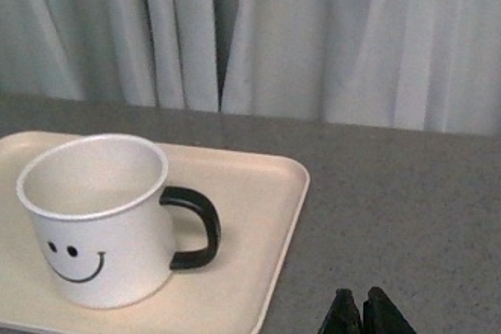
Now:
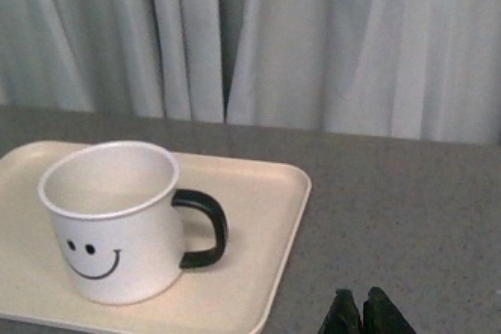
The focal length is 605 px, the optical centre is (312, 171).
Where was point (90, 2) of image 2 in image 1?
out of view
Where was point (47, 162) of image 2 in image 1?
[31, 155]
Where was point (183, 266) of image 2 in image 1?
[174, 267]
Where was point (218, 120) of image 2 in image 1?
[213, 109]
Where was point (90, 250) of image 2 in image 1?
[72, 252]
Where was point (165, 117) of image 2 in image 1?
[158, 105]
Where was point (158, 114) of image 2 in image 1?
[150, 102]
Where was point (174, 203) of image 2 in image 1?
[163, 201]
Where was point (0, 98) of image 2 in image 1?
out of view
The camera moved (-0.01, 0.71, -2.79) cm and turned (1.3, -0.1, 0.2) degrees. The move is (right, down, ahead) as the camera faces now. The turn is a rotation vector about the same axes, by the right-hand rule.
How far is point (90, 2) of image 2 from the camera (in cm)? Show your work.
Same point in image 1: out of view, so can't triangulate
Depth ~ 65.1 cm
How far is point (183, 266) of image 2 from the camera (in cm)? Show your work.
Same point in image 1: (174, 267)
Lens distortion: small
Without the rotation = (174, 267) rotated by (-1.3, 0.1, -0.2) degrees = (175, 282)
Shift in y = 282 - 266 = 16 px
Pixels from centre = 282 - 171 = 111 px
Depth = (focal length * move down - pixels from centre * move ahead) / shift = (605 * 0.71 - 111 * (-2.79)) / 16 = (429.55 - (-309.69)) / 16 = 739.24 / 16 = 46.2 cm
